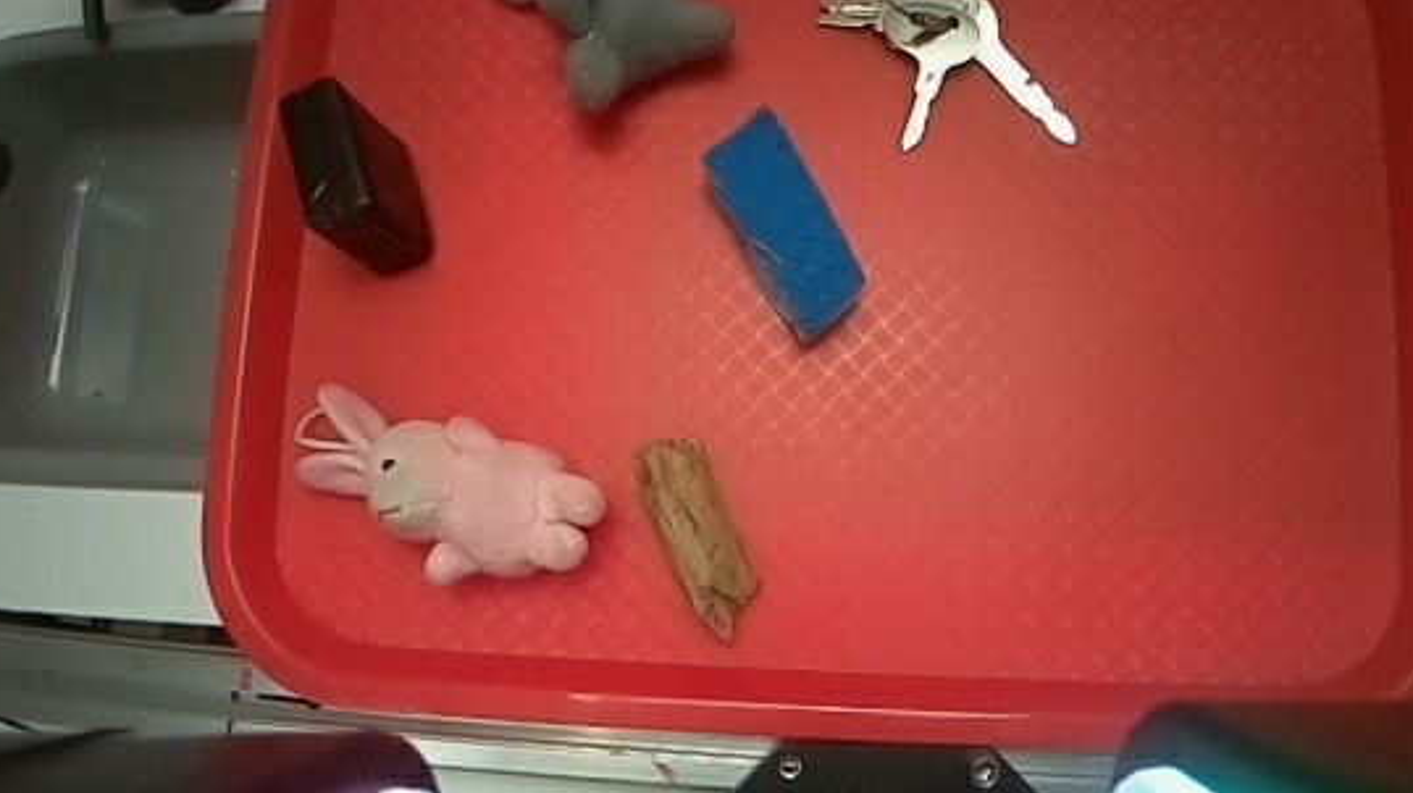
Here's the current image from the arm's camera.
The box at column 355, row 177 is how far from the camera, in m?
The depth is 0.256 m.
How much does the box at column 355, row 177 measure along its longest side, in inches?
It's about 2.5 in long.
